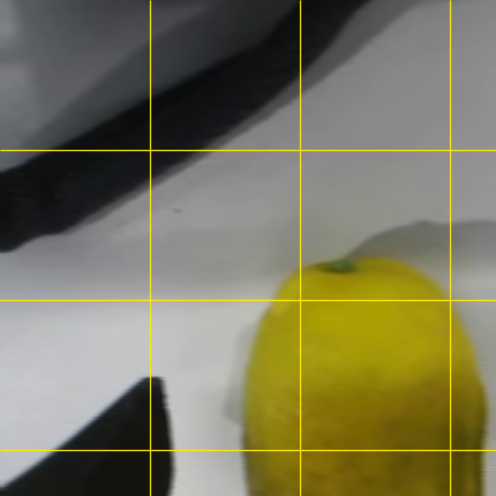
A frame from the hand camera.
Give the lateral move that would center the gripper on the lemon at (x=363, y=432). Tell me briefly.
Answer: 0.2in to the right.
